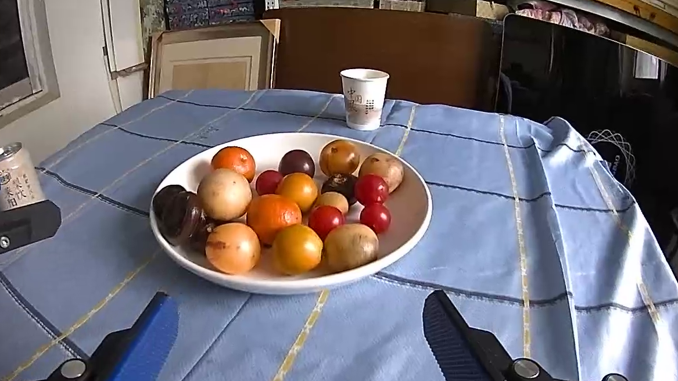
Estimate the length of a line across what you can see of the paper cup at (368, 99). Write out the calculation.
Physical span ≈ 5.9 cm
Edges: (344, 99), (384, 99)
Span in pixels = 384 − 344 = 40 px
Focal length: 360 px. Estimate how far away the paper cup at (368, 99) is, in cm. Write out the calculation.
Depth = focal length × physical span ÷ span in pixels = 360 × 5.9 ÷ 40 = 53.1 cm
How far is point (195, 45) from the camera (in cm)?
141.7
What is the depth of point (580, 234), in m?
0.292
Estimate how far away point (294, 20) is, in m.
1.297
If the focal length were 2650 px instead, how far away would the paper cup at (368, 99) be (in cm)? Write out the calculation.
Depth = focal length × physical span ÷ span in pixels = 2650 × 5.9 ÷ 40 = 390.9 cm
